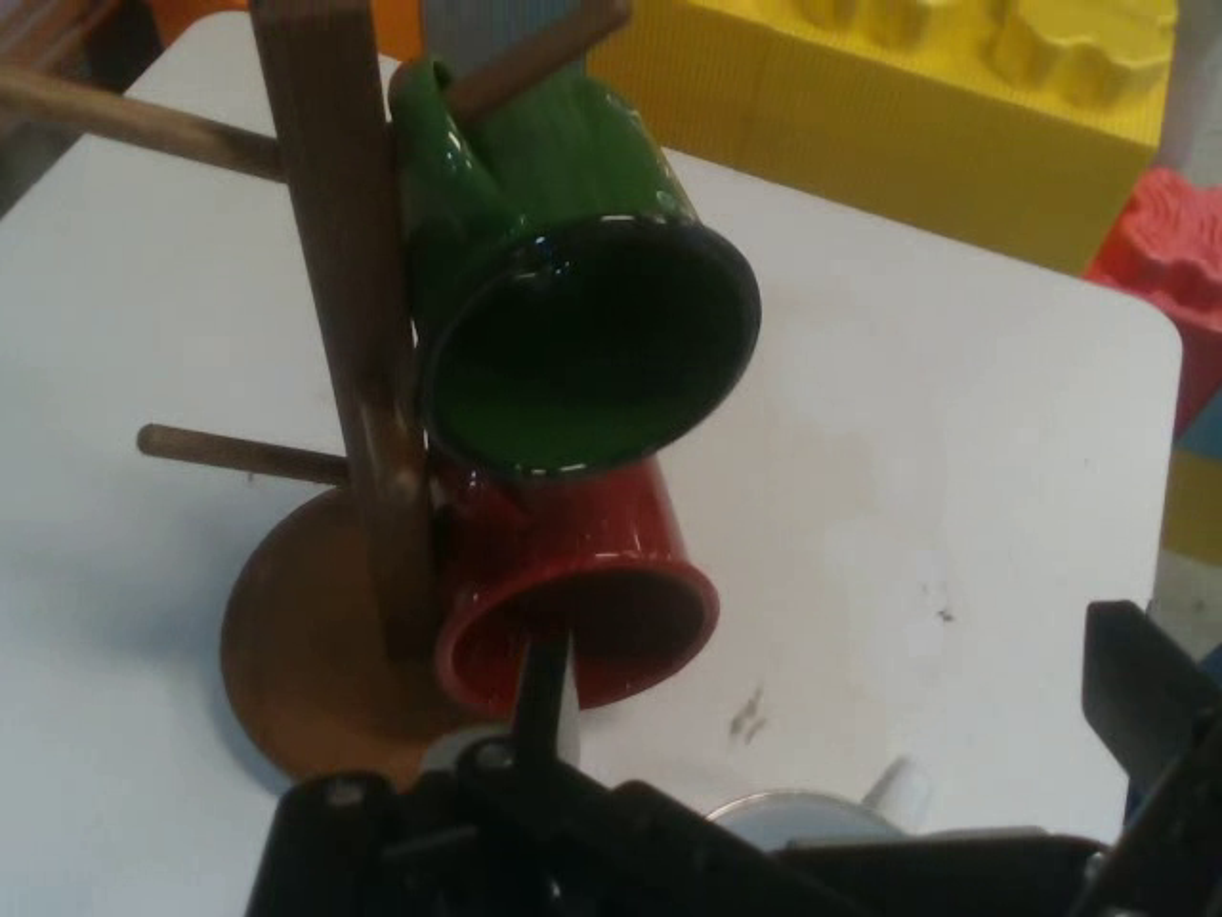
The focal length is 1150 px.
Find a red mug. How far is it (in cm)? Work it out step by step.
Location: (583, 554)
Opposite edges: (439, 588), (710, 586)
Apparent size = sqrt((710 - 439)^2 + (588 - 586)^2) = 271 px
Actual size ≈ 9.1 cm
Distance = focal length * actual size / apparent size = 1150 * 9.1 / 271 = 38.6 cm
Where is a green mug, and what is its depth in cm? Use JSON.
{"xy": [587, 319], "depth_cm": 33.2}
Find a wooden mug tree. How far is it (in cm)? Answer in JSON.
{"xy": [329, 635], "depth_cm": 45.5}
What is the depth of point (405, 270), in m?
0.277
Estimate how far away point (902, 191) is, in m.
0.950
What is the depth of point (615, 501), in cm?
37.5
